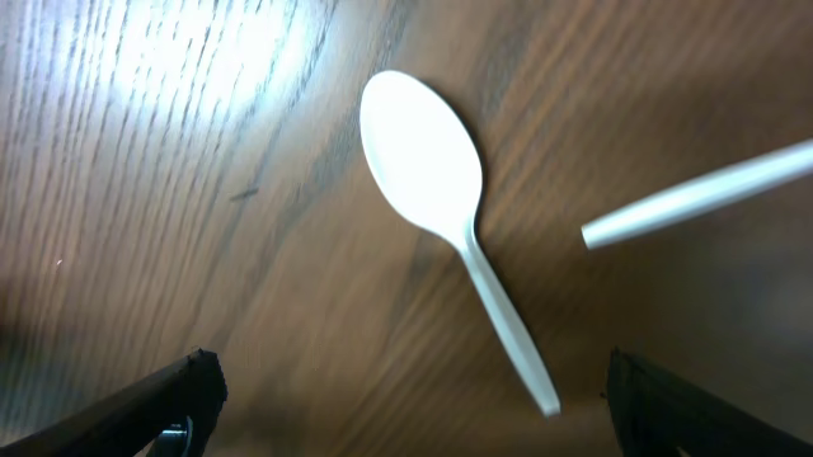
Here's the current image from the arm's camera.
Q1. Were this image turned on its side clockwise, would the white plastic utensil at (755, 175) be shown above or below the white spoon at (419, 146)? Answer in JSON.
A1. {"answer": "below"}

Q2. If the white plastic utensil at (755, 175) were shoved straight away from the white spoon at (419, 146), which way would it slide in the camera's view, right or left? Answer in JSON.
A2. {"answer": "right"}

